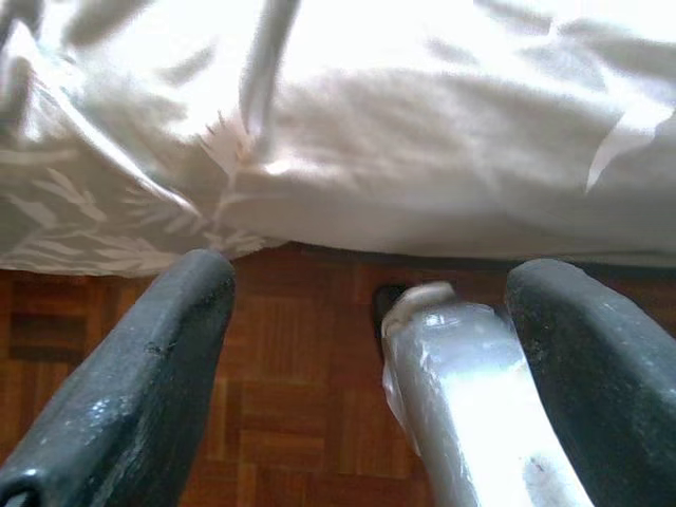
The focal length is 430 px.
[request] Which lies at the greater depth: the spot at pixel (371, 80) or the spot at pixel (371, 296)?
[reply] spot at pixel (371, 296)
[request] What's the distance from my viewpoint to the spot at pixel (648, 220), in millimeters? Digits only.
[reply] 231
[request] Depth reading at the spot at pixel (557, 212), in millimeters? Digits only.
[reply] 228
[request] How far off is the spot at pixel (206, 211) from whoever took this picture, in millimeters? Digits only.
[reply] 253
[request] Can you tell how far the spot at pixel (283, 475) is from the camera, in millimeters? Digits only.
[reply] 686
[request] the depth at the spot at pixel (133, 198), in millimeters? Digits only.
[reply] 247
